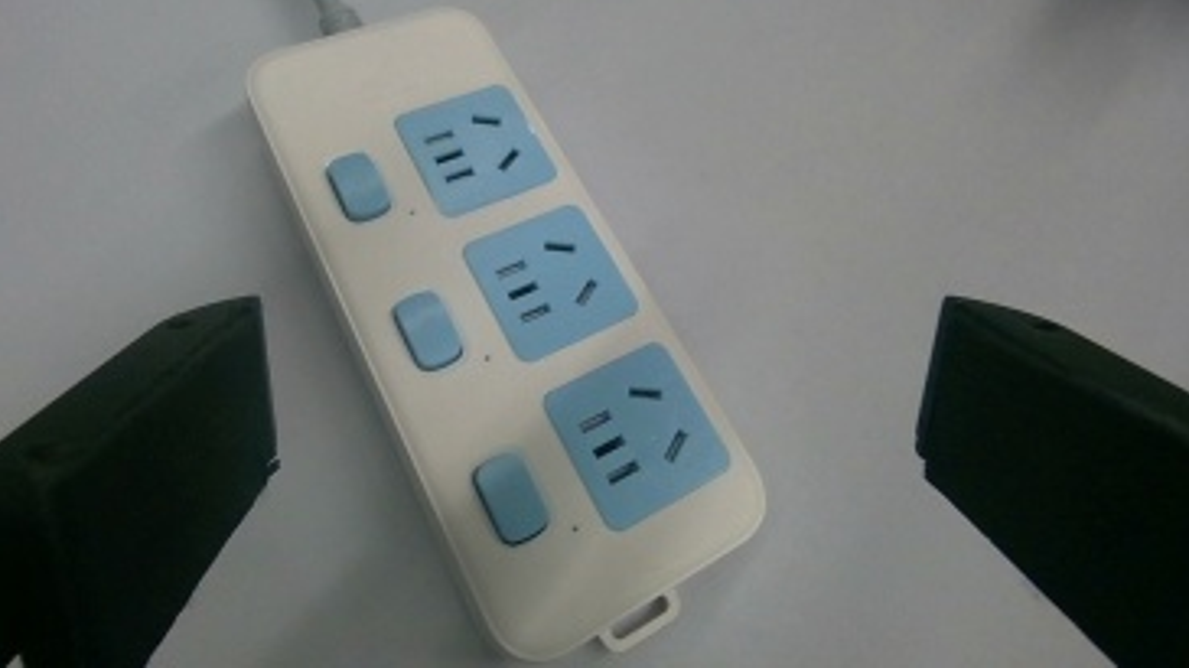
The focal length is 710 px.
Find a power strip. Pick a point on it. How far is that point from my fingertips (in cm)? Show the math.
Where the fingertips would meet: pixel (591, 324), depth ≈ 11.4 cm
Power strip: pixel (506, 327), depth ≈ 17.1 cm
Forward = object depth − fingertip depth = 17.1 − 11.4 = 5.7 cm
Right of the fingertips ≈ -1.6 cm
Down from the fingertips ≈ 0.5 cm
Distance = √(forward² + right² + down²) = √(5.7² + (-1.6)² + 0.5²) = 5.9 cm
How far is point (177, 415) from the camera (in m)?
0.071
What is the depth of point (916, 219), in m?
0.241
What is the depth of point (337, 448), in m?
0.179
